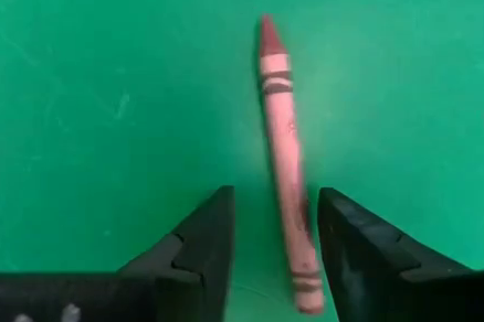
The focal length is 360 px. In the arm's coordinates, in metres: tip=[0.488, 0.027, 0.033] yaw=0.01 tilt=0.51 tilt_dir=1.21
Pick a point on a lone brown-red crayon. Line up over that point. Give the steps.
Lone brown-red crayon: pixel (282, 152)
Where the gripper would land: (268, 203)
Gap right in the picture ≈ 0.002 m
Gap up in the picture ≈ 0.016 m
Picture right, in the arm's axes = (cos(yaw), sin(yaw)) = (cos(0.01), sin(0.01)) = (1.000, 0.010)
Picture up, in the arm's axes = (-sin(yaw), cos(yaw)) = (-0.010, 1.000)
Move = gap right * picture right + gap up * picture up = 0.002 * (1.000, 0.010) + 0.016 * (-0.010, 1.000) = (0.002, 0.016) m
Target = tip + move = (0.488, 0.027) + (0.002, 0.016) = (0.490, 0.043) m
Length of the move = sqrt(0.002^2 + 0.016^2) = 0.016 m
Lined up already (within 0.02 m)? 0.016 < 0.02, so yes
